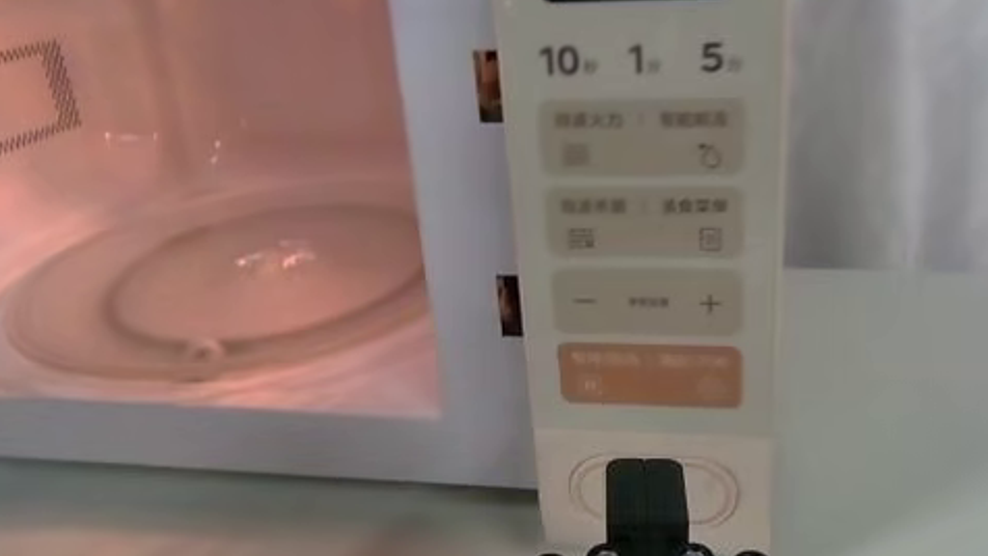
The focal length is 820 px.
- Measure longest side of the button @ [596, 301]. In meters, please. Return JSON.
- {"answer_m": 0.057}
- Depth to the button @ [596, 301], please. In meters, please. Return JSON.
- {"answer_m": 0.254}
